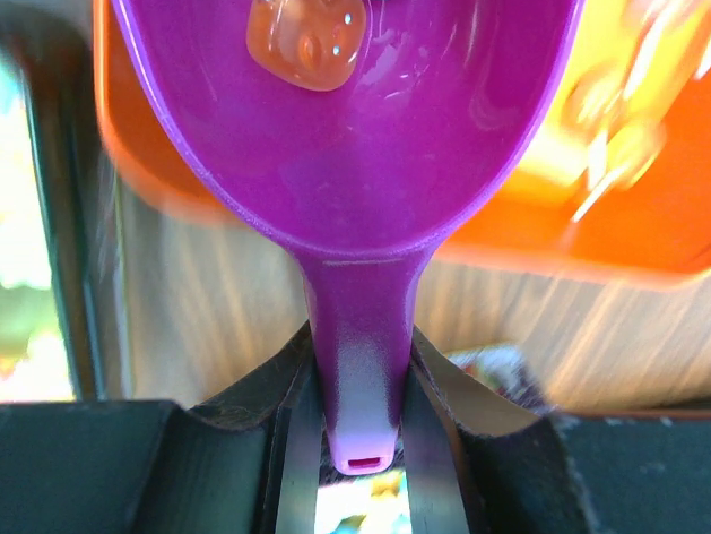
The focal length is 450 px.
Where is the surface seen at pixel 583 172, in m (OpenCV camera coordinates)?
(0.091, -0.037, 0.174)

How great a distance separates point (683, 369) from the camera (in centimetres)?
29.2

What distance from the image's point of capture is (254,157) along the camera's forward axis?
3.10 inches

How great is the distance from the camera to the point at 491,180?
0.246 ft

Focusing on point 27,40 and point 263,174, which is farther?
point 27,40

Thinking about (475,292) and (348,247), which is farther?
(475,292)

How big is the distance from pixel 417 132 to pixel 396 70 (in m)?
0.013

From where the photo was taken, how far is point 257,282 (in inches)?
7.00

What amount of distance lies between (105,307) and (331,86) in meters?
0.132

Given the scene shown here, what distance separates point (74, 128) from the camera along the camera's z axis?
13.0cm

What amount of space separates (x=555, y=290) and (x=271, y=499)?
7.63 inches

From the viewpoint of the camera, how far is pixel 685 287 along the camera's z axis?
0.240 m

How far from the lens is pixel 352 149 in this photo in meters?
0.085

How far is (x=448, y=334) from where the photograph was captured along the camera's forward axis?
220 millimetres

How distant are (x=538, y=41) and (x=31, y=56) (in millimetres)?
118

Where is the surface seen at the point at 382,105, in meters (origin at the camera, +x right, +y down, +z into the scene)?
(0.005, -0.031, 0.086)

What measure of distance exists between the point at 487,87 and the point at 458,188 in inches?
0.71

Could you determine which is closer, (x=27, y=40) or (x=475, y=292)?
(x=27, y=40)

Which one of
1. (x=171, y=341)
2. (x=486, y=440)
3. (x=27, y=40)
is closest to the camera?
(x=486, y=440)

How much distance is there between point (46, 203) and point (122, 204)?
0.021 meters

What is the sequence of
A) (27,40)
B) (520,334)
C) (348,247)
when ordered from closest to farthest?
(348,247), (27,40), (520,334)

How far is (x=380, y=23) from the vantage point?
82 millimetres

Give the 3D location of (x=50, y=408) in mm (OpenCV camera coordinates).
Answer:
(-24, 11, 35)
